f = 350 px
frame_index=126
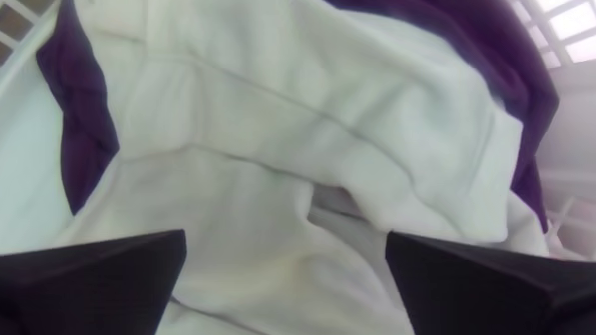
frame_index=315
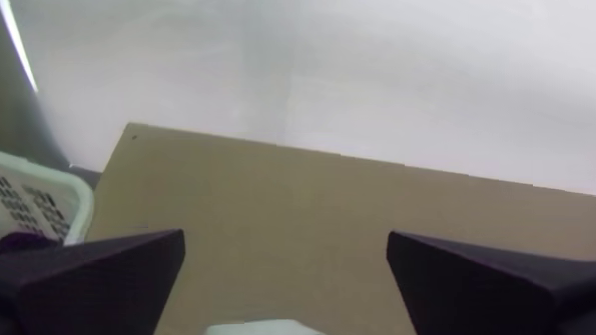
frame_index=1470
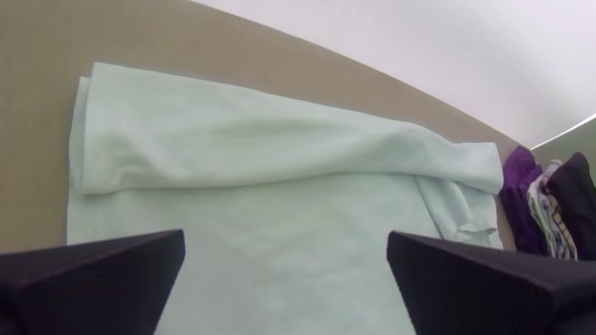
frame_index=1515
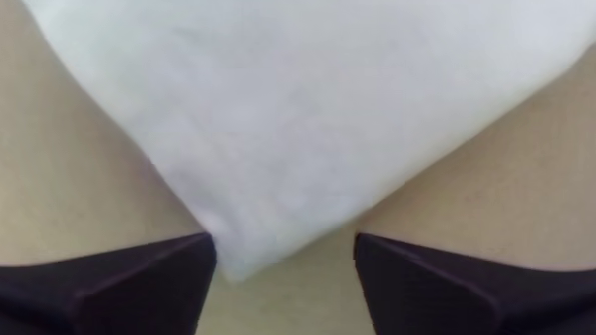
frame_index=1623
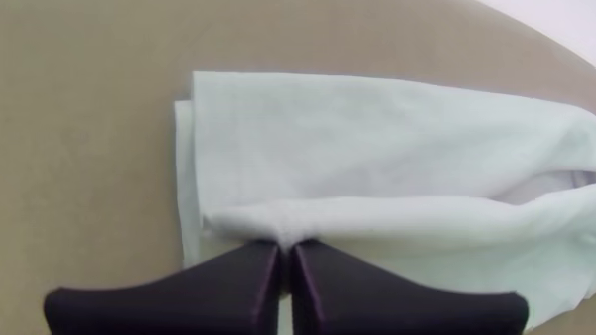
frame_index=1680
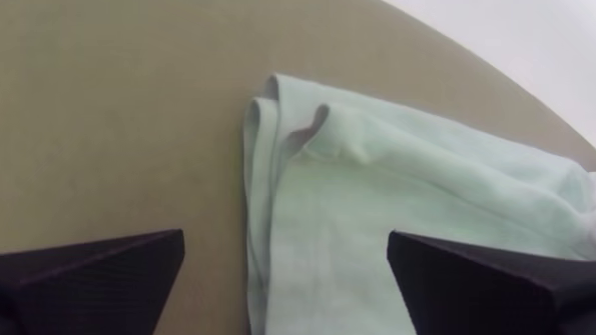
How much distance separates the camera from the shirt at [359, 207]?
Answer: Approximately 19.6 centimetres.
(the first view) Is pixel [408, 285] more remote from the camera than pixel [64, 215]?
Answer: No.
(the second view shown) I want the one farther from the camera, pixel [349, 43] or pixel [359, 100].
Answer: Pixel [359, 100].
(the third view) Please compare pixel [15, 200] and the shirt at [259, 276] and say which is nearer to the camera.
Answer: Pixel [15, 200].
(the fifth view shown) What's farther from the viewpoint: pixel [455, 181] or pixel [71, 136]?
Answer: Pixel [455, 181].
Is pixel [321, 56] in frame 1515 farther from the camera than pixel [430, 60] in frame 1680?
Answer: No.
